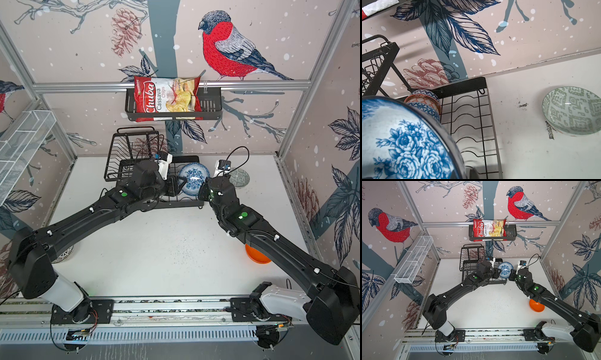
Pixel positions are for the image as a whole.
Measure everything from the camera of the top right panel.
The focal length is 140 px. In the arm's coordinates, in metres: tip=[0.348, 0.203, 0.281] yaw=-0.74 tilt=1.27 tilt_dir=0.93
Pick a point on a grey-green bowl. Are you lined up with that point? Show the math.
Grey-green bowl: pixel (575, 111)
Where the gripper would land if lowered straight down: (462, 176)
Offset right in the picture ≈ 0.208 m
Offset up in the picture ≈ 0.186 m
Picture right, in the arm's axes = (cos(yaw), sin(yaw)) = (cos(-0.74), sin(-0.74)) = (0.738, -0.674)
Picture up, in the arm's axes = (-sin(yaw), cos(yaw)) = (0.674, 0.738)
Move = offset right × picture right + offset up × picture up = 0.208 × (0.738, -0.674) + 0.186 × (0.674, 0.738) = (0.279, -0.003) m
New position = tip + move = (0.348, 0.203) + (0.279, -0.003) = (0.627, 0.200) m
Length of the move = √(0.279² + (-0.003)²) = 0.279 m
Lined up (within 0.02 m)? 0.279 ≥ 0.02, so no
